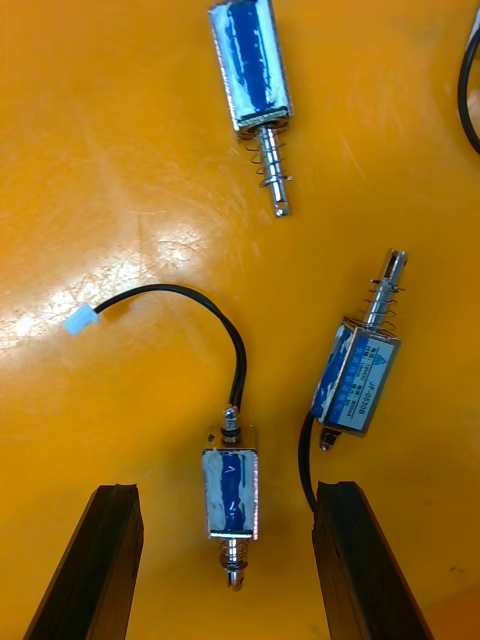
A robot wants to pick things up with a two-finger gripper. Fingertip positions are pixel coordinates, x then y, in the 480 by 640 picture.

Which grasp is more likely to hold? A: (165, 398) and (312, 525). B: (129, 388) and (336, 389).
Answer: A

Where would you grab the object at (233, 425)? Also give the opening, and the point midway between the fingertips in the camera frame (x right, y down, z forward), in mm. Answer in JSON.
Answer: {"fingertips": [[174, 502], [291, 502]], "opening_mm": 37, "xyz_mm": [1, 61, 124]}

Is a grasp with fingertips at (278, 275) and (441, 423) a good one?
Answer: Yes

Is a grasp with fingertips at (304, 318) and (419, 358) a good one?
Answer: Yes

